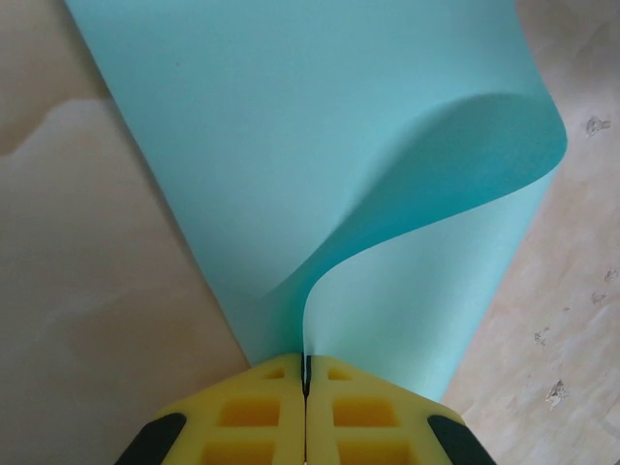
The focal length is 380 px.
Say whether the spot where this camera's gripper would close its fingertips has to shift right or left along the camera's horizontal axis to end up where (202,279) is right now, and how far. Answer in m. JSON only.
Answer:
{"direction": "left", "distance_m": 0.021}

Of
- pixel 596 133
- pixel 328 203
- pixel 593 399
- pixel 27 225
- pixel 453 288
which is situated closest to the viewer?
pixel 27 225

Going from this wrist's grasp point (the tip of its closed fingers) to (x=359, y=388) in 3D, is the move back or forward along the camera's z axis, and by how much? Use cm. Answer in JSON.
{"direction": "back", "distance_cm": 2.1}

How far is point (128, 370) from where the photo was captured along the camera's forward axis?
0.075m

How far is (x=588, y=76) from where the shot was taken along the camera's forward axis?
0.119 metres

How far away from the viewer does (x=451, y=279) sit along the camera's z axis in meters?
0.108

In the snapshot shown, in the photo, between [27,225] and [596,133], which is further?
[596,133]

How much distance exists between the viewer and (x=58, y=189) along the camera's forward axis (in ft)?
0.204

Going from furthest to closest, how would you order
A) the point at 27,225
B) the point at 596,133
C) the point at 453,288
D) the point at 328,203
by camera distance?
1. the point at 596,133
2. the point at 453,288
3. the point at 328,203
4. the point at 27,225

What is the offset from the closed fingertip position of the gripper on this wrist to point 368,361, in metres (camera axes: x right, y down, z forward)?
(0.017, -0.001, 0.008)

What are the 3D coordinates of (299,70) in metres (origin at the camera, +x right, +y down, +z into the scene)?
(-0.001, -0.032, 0.074)

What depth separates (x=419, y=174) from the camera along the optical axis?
0.094m

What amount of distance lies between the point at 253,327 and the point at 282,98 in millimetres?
49

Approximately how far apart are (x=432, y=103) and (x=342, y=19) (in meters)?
0.030

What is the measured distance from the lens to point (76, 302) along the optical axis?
6.8cm

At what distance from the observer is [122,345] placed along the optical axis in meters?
0.074

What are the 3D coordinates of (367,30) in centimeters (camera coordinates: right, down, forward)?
(1.3, -4.3, 7.9)

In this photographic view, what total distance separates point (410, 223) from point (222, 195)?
4.9 centimetres

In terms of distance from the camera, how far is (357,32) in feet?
0.256

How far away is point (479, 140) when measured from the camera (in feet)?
0.328

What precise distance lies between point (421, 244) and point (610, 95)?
0.092 meters

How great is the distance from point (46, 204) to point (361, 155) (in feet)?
0.202

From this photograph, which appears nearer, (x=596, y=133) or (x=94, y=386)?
(x=94, y=386)

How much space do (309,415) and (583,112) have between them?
0.129 m

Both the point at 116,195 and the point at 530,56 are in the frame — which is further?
the point at 530,56

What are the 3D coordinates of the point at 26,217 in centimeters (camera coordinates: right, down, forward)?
(-4.5, -0.3, 6.1)

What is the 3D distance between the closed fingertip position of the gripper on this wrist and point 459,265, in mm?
53
